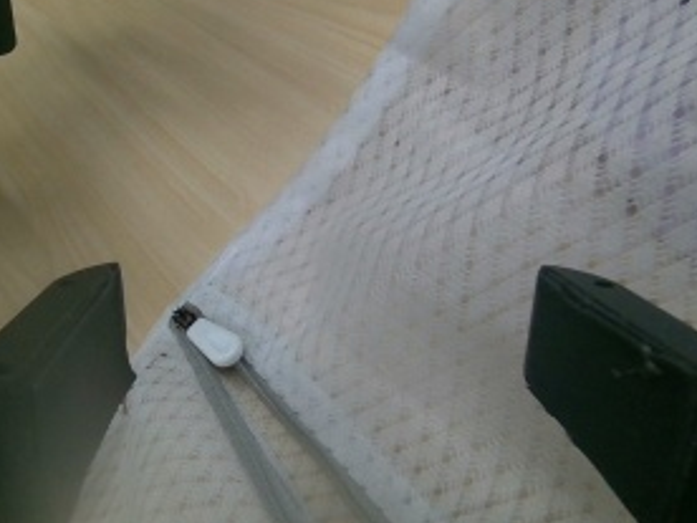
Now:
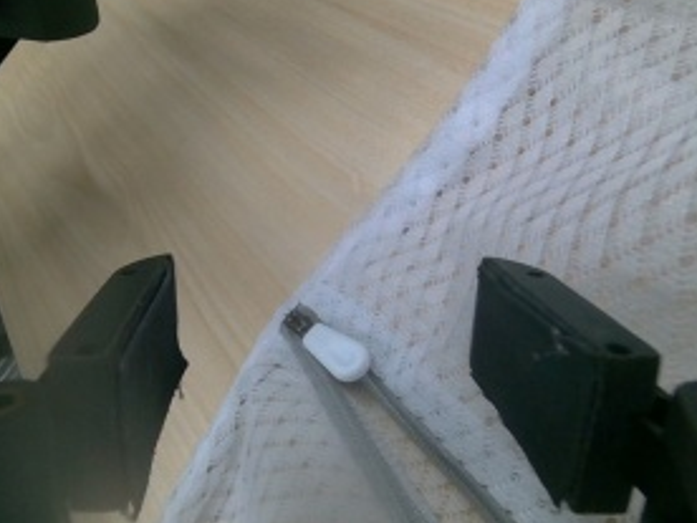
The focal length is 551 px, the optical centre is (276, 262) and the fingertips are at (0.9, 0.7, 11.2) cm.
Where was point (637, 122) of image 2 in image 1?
[451, 162]
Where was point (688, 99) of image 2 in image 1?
[483, 148]
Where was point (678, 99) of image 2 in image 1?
[477, 147]
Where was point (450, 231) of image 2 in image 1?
[315, 243]
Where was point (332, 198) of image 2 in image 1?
[221, 213]
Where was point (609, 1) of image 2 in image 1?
[438, 69]
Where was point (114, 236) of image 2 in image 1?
[19, 243]
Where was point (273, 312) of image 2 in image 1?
[164, 310]
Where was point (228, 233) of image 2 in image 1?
[128, 241]
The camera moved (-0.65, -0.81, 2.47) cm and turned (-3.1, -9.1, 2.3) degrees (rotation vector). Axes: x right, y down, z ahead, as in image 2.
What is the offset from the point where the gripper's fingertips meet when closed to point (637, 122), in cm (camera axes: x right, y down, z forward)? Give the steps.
Match in image 1: (451, 162)
Lens distortion: small
Corrected for the turn = (451, 162) rotated by (3.1, 9.1, -2.3) degrees = (551, 114)
Parallax in x = 551 − 637 = -86 px
Pixels from centre = 551 − 276 = 275 px
Depth = (focal length × move right − pixels from centre × move ahead) ÷ parallax = (551 × (-0.65) − 275 × 2.47) ÷ (-86) = (-358.15 − 679.25) ÷ (-86) = -1037.4 ÷ (-86) = 12.1 cm
Right of the camera = (x − centre x) × depth ÷ focal length = (637 − 276) × 12.1 ÷ 551 = 7.9 cm
Down from the camera = (y − centre y) × depth ÷ focal length = (122 − 262) × 12.1 ÷ 551 = -3.1 cm
From the fingertips = (right, down, depth) − fingertips = (7.9, -3.1, 12.1) − (0.9, 0.7, 11.2) = (7.0, -3.8, 0.9) cm
Would the fingertips close on that exact spot? no
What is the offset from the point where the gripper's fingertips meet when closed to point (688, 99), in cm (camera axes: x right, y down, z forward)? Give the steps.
Match in image 1: (483, 148)
Lens distortion: small
Corrected for the turn = (483, 148) rotated by (3.1, 9.1, -2.3) degrees = (588, 95)
Parallax in x = 588 − 688 = -100 px
Pixels from centre = 588 − 276 = 312 px
Depth = (focal length × move right − pixels from centre × move ahead) ÷ parallax = (551 × (-0.65) − 312 × 2.47) ÷ (-100) = (-358.15 − 770.64) ÷ (-100) = -1128.79 ÷ (-100) = 11.3 cm
Right of the camera = (x − centre x) × depth ÷ focal length = (688 − 276) × 11.3 ÷ 551 = 8.4 cm
Down from the camera = (y − centre y) × depth ÷ focal length = (99 − 262) × 11.3 ÷ 551 = -3.3 cm
From the fingertips = (right, down, depth) − fingertips = (8.4, -3.3, 11.3) − (0.9, 0.7, 11.2) = (7.5, -4.0, 0.1) cm
Would the fingertips close on that exact spot? no
